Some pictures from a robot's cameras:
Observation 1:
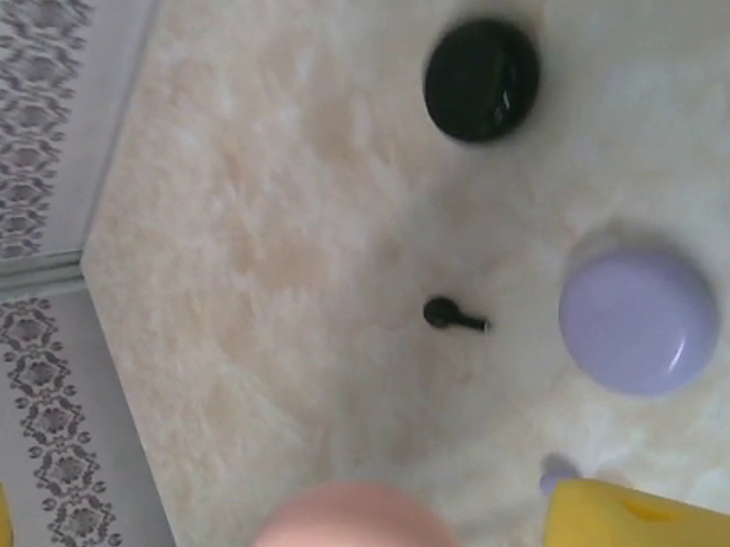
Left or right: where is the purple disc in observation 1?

Right.

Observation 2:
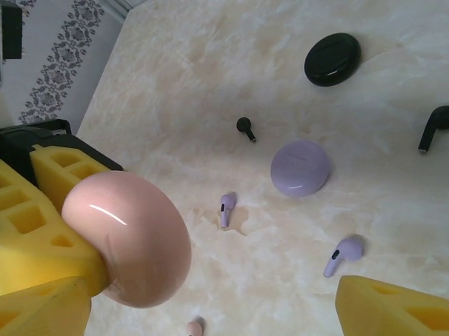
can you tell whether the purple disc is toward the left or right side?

Right.

